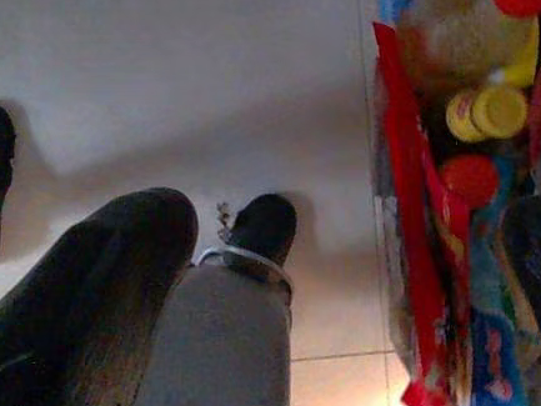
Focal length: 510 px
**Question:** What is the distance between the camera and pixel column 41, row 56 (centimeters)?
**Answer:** roughly 60 cm

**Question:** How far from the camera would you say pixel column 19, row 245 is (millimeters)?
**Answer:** roughly 645 mm

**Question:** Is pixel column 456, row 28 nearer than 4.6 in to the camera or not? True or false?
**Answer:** false

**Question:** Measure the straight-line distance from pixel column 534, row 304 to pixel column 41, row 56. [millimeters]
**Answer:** roughly 635 mm

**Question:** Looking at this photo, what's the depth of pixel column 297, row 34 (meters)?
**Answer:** roughly 0.59 m

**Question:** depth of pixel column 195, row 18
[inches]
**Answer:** roughly 23 in

